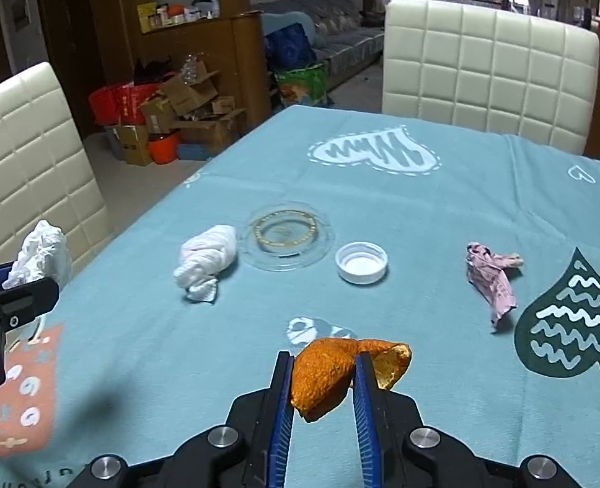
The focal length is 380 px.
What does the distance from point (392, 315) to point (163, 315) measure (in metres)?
0.175

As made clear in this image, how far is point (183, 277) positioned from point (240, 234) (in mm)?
87

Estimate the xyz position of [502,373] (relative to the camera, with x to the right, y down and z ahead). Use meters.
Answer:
(0.132, 0.083, 0.214)

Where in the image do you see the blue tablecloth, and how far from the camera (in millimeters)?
(475, 410), 197 millimeters

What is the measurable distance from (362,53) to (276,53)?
153.3 cm

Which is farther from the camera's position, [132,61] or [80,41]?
[80,41]

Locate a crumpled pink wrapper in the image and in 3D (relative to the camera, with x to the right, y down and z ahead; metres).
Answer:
(493,274), at (0.141, 0.021, 0.254)

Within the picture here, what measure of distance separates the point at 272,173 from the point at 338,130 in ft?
0.501

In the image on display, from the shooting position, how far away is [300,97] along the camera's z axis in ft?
8.377

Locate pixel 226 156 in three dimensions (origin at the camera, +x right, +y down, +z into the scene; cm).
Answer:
(-9.9, -11.8, 50.1)

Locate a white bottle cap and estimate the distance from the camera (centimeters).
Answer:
(361, 262), 30.5 centimeters

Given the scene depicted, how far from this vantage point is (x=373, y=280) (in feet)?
0.951

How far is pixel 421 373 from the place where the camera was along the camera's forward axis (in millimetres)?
224

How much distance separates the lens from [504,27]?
515 millimetres

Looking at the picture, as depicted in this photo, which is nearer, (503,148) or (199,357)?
(199,357)

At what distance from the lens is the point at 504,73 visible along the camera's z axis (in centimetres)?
55.1

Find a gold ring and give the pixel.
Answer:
(289, 237)

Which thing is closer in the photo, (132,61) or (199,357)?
(199,357)

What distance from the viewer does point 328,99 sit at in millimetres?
2857

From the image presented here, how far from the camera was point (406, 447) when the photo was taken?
0.068m

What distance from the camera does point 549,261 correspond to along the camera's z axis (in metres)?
0.291
